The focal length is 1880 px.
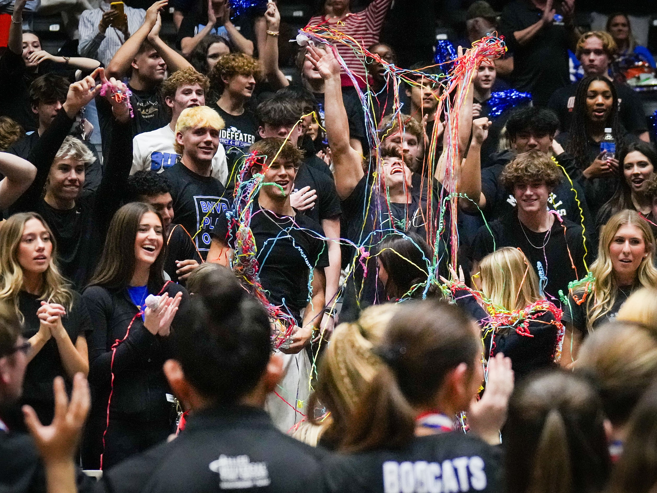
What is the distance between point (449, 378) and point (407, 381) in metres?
0.09

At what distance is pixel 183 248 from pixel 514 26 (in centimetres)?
575

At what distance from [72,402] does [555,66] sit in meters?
10.5

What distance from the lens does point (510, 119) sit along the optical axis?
11.2m

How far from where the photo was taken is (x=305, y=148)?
10712 millimetres

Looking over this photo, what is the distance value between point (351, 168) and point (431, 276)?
2.22 meters

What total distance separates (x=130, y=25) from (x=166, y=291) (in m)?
6.21

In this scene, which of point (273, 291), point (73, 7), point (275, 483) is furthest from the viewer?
point (73, 7)

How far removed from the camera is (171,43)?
1528cm

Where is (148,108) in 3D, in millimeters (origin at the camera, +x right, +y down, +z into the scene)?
(-1124, -865, 11783)

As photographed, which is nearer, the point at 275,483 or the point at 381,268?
the point at 275,483

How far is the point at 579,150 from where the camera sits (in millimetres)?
11637

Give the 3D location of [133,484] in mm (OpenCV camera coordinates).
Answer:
(-401, 490, 3874)

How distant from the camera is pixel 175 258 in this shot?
9287 mm

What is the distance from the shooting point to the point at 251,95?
11879 millimetres

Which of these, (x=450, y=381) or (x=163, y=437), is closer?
(x=450, y=381)

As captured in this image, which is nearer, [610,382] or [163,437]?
[610,382]

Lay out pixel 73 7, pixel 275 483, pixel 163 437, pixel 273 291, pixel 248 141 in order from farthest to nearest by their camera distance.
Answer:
1. pixel 73 7
2. pixel 248 141
3. pixel 273 291
4. pixel 163 437
5. pixel 275 483

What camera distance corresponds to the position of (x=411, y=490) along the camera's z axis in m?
3.86

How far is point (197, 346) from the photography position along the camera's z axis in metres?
4.10

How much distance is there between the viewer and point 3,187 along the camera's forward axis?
27.3 ft

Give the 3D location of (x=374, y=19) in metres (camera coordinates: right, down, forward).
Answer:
(0.34, -1.67, 13.88)

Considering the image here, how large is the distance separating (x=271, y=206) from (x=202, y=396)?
4.84 m
